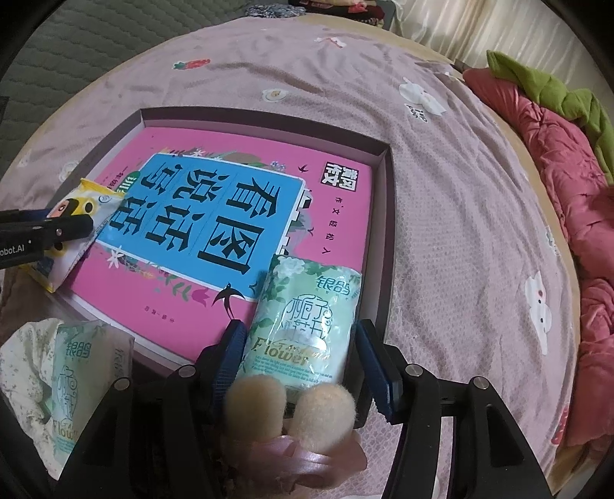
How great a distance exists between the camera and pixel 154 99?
23.9cm

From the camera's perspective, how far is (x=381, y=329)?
0.115 metres

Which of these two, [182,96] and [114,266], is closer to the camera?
[114,266]

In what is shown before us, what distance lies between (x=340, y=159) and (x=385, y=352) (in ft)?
0.609

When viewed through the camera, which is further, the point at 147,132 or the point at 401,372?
the point at 147,132

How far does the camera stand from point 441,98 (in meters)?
0.328

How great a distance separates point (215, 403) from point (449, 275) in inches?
7.24

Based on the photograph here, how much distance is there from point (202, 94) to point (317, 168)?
0.220 metres

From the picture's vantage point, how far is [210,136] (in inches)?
8.31

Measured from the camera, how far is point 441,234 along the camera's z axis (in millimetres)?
183

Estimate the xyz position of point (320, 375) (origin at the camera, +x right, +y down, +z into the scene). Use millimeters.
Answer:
(8, 51, 99)

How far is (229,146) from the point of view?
8.09 inches

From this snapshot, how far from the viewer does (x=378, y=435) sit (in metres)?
0.112

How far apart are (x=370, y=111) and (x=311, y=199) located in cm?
17.0

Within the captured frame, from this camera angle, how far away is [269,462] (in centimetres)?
5.5

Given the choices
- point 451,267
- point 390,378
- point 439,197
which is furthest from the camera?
point 439,197

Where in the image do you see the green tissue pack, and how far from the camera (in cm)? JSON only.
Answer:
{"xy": [303, 326], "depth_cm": 10.8}

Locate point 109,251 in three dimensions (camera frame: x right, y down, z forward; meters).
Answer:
(-0.153, -0.009, 0.141)
